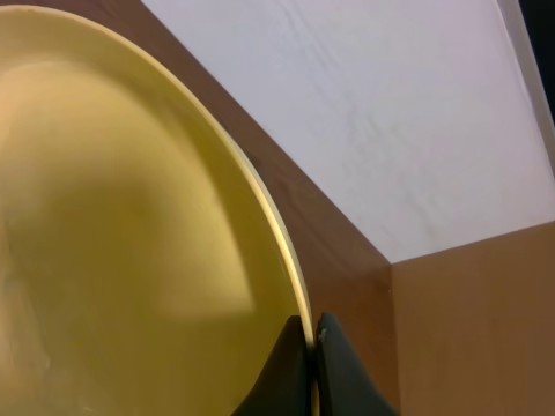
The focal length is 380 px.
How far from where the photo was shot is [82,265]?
0.409 feet

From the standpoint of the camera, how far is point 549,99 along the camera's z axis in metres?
0.539

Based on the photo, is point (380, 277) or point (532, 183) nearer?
point (532, 183)

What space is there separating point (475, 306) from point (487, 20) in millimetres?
510

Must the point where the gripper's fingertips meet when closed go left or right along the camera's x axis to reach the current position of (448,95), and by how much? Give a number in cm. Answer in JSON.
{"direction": "right", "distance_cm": 24.3}

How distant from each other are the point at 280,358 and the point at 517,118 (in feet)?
2.050

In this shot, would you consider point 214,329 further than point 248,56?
No

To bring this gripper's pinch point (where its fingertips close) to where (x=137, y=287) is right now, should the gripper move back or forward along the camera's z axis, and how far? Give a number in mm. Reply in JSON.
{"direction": "forward", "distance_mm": 25}

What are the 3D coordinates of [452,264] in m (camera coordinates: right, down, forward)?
(0.377, 0.121, 0.782)

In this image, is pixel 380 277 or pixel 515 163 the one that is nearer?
pixel 515 163

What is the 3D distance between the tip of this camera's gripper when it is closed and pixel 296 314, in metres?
0.007

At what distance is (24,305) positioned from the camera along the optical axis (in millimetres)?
134

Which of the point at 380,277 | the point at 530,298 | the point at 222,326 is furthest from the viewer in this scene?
the point at 380,277

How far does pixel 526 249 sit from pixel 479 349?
221 mm

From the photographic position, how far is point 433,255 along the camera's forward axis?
2.710ft

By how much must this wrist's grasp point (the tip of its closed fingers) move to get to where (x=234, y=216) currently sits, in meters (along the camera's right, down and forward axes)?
(-0.018, -0.032, 0.007)

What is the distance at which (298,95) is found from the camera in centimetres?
55.6

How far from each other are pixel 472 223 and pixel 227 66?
562 millimetres

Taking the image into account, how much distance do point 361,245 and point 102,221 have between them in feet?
2.323

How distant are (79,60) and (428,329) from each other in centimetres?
77.5

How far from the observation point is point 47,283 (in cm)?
13.0

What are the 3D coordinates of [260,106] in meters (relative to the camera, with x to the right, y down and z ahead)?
(-0.025, -0.156, 0.580)

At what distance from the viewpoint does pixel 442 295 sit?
75.7 centimetres

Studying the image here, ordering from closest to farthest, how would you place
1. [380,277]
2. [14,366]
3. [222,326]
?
[222,326] < [14,366] < [380,277]

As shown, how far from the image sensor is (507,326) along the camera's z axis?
643mm

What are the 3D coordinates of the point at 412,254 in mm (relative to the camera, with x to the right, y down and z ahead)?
(312, 108, 848)

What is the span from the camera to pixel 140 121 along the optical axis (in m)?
0.107
